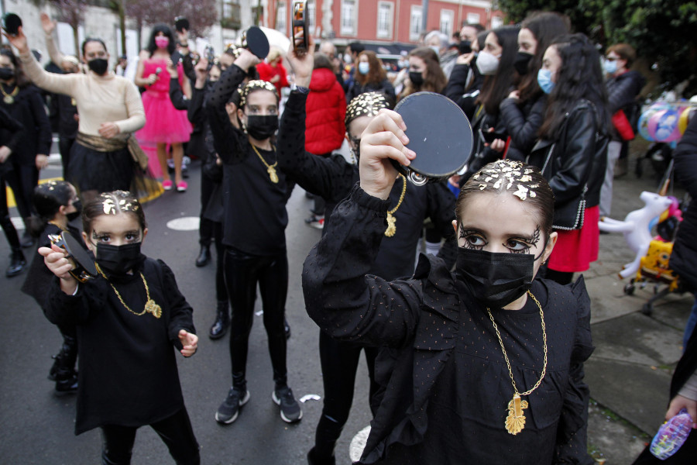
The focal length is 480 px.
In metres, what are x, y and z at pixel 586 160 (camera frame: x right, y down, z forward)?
(1.41, -0.43, 2.83)

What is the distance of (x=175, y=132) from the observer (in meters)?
7.62

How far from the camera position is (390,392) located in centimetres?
135

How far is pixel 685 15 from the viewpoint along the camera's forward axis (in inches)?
283

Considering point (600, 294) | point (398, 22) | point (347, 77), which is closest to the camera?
point (600, 294)

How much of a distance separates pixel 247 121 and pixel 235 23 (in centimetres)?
3798

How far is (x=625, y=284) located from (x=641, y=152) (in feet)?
26.0

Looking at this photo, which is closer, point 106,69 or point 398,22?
point 106,69

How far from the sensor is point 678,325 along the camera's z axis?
4.37 metres

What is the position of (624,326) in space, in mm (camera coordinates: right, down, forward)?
(2487, 848, 4320)

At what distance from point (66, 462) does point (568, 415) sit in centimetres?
261

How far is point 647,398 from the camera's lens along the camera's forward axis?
3.32 metres

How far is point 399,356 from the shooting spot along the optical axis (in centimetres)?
138

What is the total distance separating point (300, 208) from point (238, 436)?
16.4 feet

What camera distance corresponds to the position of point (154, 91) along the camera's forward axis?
25.8 feet

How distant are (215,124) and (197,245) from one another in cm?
333

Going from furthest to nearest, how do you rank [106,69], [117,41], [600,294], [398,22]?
[398,22]
[117,41]
[600,294]
[106,69]

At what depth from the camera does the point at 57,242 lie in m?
1.87

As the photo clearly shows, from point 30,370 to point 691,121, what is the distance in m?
4.64

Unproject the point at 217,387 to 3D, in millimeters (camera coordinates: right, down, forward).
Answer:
(-917, 1084, 3350)

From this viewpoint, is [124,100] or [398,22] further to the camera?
[398,22]

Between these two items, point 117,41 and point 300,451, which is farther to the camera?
point 117,41

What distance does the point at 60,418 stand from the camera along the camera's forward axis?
117 inches
